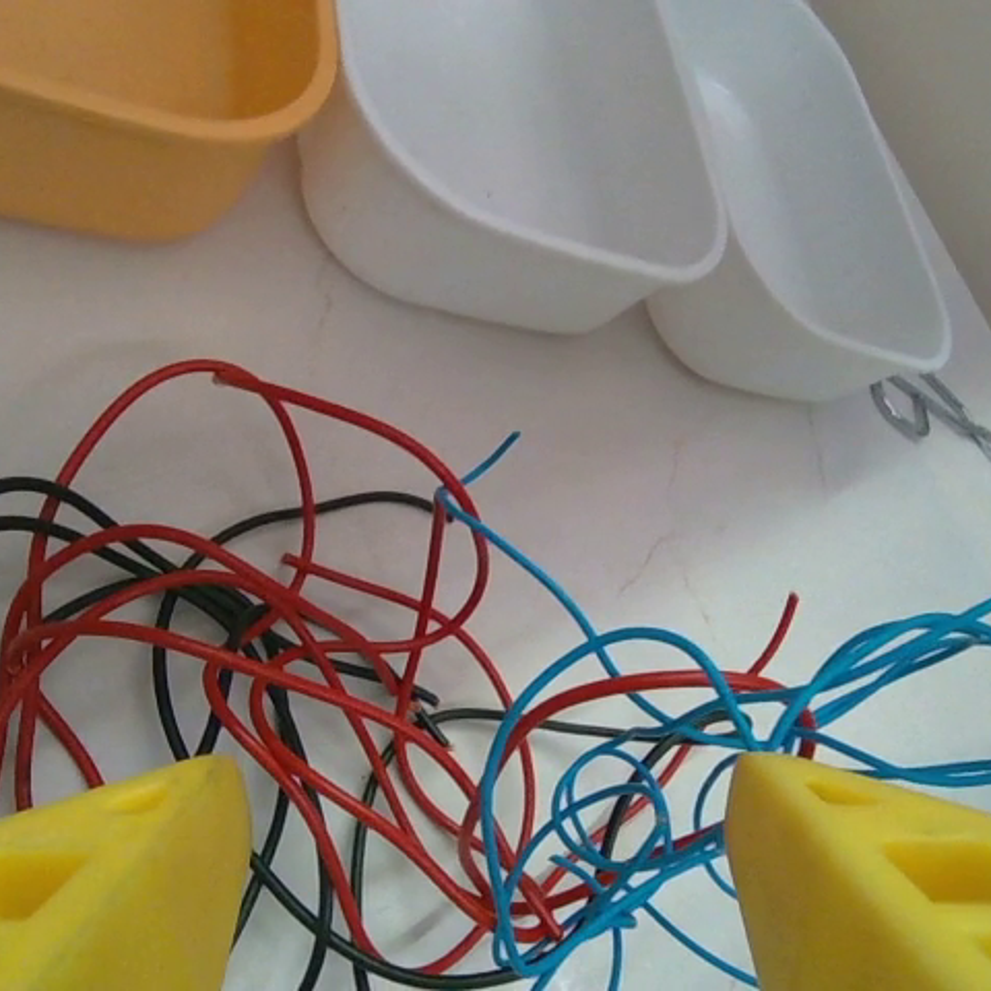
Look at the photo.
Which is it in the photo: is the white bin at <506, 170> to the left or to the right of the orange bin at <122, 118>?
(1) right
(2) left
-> (1) right
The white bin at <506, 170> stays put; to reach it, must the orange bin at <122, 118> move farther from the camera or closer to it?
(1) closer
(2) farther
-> (2) farther
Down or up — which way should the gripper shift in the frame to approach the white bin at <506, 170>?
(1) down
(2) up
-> (2) up
